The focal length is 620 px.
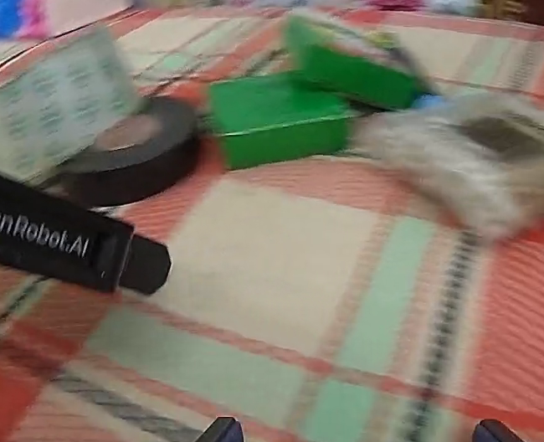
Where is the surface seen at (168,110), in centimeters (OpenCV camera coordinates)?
(-5.2, -5.5, 30.4)

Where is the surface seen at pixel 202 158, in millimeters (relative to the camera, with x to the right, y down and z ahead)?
(-33, -30, 293)

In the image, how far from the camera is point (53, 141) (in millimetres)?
268

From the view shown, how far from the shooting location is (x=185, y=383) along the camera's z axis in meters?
0.18

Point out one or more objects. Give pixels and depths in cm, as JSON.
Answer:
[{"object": "packet", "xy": [501, 165], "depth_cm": 21.5}]

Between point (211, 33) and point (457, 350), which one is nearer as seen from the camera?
point (457, 350)

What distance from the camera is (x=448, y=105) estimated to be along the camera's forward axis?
257 mm

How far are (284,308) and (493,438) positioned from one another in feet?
0.33

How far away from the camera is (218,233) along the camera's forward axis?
242mm

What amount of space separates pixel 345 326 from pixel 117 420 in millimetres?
76

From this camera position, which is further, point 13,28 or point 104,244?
point 13,28

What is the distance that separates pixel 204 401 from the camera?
0.571ft

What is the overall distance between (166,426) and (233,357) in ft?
0.10

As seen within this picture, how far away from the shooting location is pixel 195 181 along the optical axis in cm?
27.6

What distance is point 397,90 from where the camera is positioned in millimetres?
299

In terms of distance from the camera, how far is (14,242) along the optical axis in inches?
5.04

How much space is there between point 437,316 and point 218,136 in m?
0.14

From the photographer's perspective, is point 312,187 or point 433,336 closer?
point 433,336
